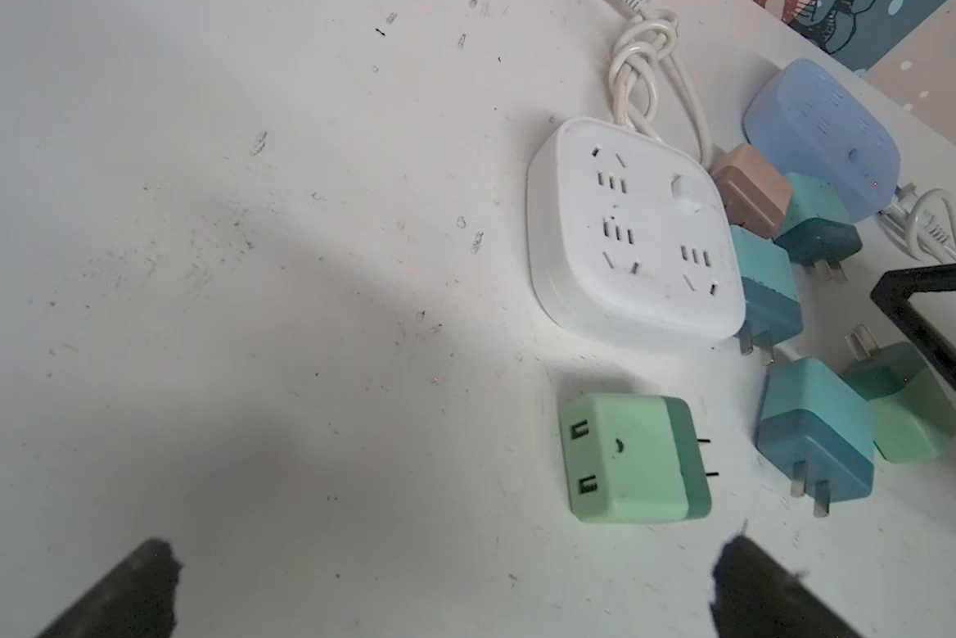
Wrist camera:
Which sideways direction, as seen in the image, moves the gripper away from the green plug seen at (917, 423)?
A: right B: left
B
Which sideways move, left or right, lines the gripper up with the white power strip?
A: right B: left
A
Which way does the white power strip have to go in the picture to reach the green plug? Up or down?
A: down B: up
A
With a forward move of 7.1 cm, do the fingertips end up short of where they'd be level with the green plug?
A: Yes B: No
A
